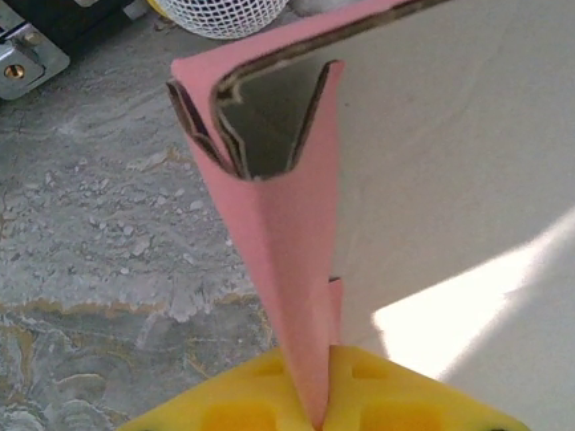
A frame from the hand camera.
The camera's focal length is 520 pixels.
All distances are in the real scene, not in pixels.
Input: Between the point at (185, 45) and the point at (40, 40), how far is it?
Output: 48 millimeters.
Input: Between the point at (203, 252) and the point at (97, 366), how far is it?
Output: 48 millimeters.
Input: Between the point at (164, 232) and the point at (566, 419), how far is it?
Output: 128 millimeters.
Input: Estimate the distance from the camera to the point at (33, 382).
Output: 171 millimeters.
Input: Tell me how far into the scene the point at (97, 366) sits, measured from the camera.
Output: 168 millimeters.
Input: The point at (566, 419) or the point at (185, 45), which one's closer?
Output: The point at (566, 419).
